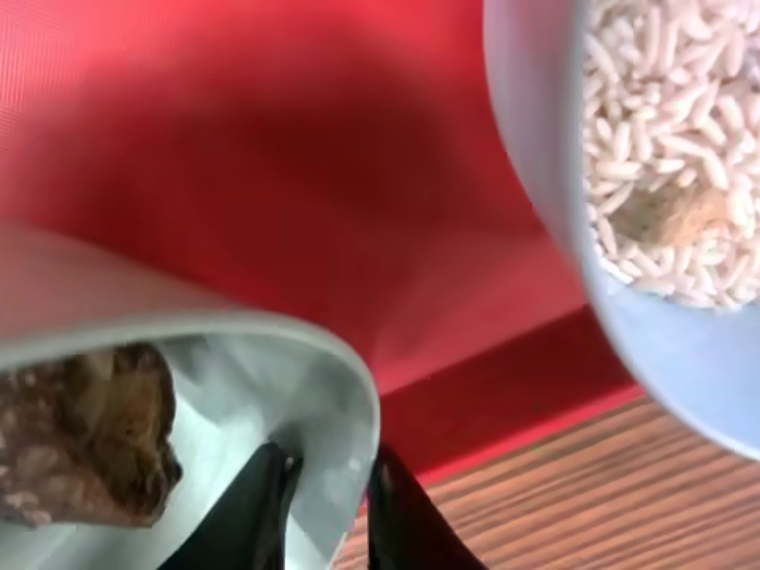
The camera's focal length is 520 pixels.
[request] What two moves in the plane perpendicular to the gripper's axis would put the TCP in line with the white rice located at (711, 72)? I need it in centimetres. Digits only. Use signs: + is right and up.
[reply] 5.4, 6.8
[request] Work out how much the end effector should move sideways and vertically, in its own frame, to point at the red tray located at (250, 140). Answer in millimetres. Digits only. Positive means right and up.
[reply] -12, 56
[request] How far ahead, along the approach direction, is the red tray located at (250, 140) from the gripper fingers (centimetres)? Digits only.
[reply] 1.7
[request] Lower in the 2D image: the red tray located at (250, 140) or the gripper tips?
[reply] the gripper tips
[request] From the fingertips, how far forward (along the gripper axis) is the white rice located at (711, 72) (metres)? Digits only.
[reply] 0.006
